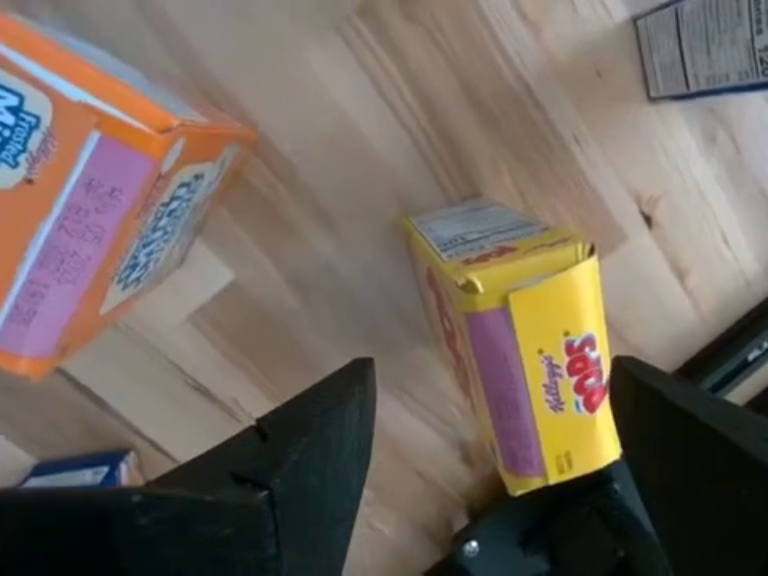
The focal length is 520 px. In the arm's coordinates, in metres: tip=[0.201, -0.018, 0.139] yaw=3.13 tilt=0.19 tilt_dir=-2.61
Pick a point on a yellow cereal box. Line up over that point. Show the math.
Yellow cereal box: pixel (528, 360)
Going straight down, the gripper lands at: (472, 327)
Offset right in the picture ≈ 0.016 m
Offset up in the picture ≈ -0.010 m
Picture right, in the arm's axes = (cos(yaw), sin(yaw)) = (cos(3.13), sin(3.13)) = (-1.000, 0.012)
Picture up, in the arm's axes = (-sin(yaw), cos(yaw)) = (-0.012, -1.000)
Move = offset right × picture right + offset up × picture up = 0.016 × (-1.000, 0.012) + (-0.010) × (-0.012, -1.000) = (-0.016, 0.010) m
Target = tip + move = (0.201, -0.018) + (-0.016, 0.010) = (0.185, -0.008) m
Length of the move = √((-0.016)² + 0.010²) = 0.019 m
Lined up before moving (within 0.02 m)? 0.019 < 0.02, so yes
